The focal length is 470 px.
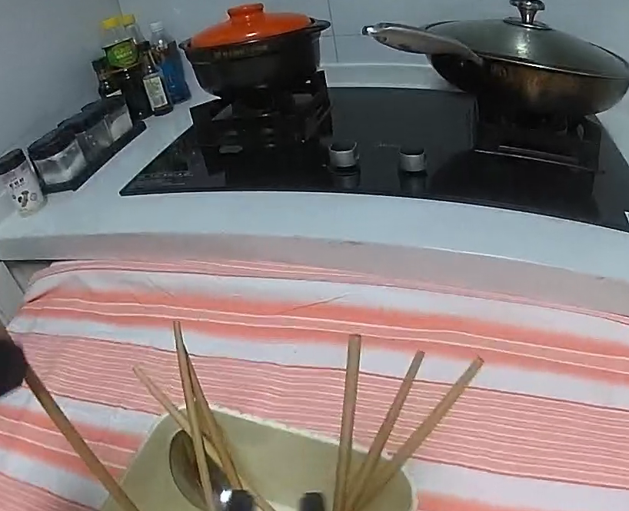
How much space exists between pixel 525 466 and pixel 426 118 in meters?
0.58

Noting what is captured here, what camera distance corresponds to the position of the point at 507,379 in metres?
0.40

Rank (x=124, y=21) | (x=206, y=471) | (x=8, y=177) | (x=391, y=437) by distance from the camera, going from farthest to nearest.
1. (x=124, y=21)
2. (x=8, y=177)
3. (x=391, y=437)
4. (x=206, y=471)

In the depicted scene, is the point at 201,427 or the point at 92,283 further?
the point at 92,283

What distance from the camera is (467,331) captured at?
0.45m

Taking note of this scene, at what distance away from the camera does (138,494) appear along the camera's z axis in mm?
241

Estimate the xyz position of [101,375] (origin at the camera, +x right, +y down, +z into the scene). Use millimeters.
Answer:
(-230, 122, 463)

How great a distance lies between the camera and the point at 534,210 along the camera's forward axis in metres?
0.52

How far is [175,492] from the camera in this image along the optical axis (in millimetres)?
268

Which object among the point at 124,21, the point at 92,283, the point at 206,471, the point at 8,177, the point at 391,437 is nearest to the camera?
the point at 206,471

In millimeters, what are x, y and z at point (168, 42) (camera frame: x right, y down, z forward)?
(-306, -501, 961)

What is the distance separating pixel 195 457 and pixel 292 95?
62.4 centimetres

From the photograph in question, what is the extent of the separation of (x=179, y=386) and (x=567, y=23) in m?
0.93

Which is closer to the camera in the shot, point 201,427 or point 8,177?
point 201,427

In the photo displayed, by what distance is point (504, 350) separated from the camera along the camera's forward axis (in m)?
0.43

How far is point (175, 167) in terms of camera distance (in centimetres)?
71.9

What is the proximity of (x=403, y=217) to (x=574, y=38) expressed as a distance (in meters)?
0.42

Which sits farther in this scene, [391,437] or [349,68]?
[349,68]

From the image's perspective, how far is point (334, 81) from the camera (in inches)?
38.11

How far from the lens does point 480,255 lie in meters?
0.47

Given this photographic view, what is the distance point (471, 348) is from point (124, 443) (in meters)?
0.34

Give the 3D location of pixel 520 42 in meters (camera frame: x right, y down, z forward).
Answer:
(0.269, -0.297, 0.540)

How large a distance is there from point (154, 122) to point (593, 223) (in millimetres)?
838
